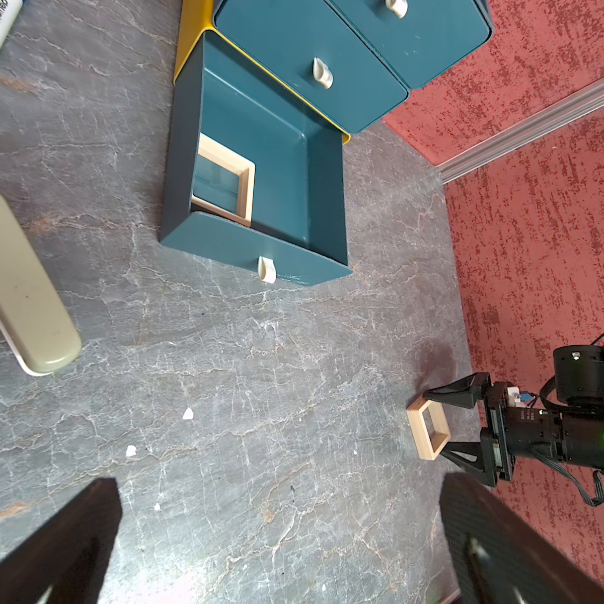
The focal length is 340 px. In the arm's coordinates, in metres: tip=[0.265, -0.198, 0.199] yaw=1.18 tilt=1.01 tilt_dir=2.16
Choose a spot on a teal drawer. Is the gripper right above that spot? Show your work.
Teal drawer: pixel (286, 32)
Where the gripper would land: (95, 448)
Error right in the image: about 0.069 m
Error up in the image: about 0.302 m
Image right, in the arm's axes = (cos(yaw), sin(yaw)) = (cos(1.18), sin(1.18)) = (0.381, 0.925)
Image up, in the arm's axes = (-sin(yaw), cos(yaw)) = (-0.925, 0.381)
Move = error right * image right + error up * image up = 0.069 * (0.381, 0.925) + 0.302 * (-0.925, 0.381) = (-0.253, 0.179) m
New position = tip + move = (0.265, -0.198) + (-0.253, 0.179) = (0.012, -0.019) m
Distance to move = sqrt((-0.253)^2 + 0.179^2) = 0.310 m
Lined up (within 0.02 m)? 0.310 >= 0.02, so no
